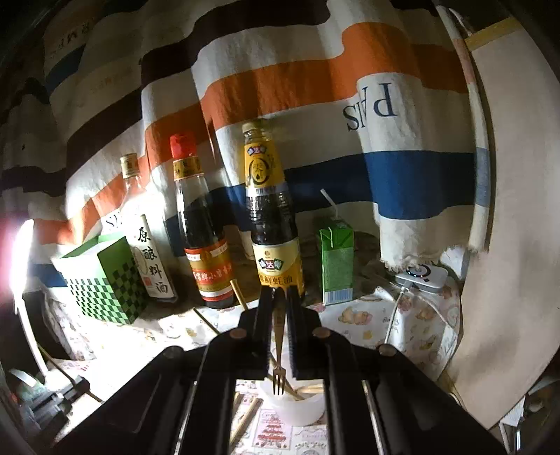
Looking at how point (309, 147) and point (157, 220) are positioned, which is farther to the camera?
point (157, 220)

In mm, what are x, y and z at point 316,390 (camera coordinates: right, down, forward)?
(43, 175, 195)

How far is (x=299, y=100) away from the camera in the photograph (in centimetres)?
23.0

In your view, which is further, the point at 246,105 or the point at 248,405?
the point at 248,405

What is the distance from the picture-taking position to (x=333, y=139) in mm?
254

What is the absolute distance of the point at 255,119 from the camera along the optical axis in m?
0.217

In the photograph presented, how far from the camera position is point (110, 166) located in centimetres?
28.9

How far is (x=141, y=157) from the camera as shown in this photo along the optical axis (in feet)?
1.065

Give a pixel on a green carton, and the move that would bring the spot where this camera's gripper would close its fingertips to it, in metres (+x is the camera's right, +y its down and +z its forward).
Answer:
(336,259), offset (0.070, -0.008, 0.127)

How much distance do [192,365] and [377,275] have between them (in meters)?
0.305

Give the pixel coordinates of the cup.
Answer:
(298, 410)

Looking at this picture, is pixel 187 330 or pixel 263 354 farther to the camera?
pixel 187 330

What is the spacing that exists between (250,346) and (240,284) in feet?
0.883

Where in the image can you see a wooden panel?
[508,245]

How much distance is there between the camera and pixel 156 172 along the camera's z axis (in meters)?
0.267

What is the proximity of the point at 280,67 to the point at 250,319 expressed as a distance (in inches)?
10.81

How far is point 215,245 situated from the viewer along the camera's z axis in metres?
0.284

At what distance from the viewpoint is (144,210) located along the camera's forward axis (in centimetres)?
27.8

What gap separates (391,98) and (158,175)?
0.307 meters

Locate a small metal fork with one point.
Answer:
[278,364]

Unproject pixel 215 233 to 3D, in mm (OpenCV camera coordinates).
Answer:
(-86, -4, 285)
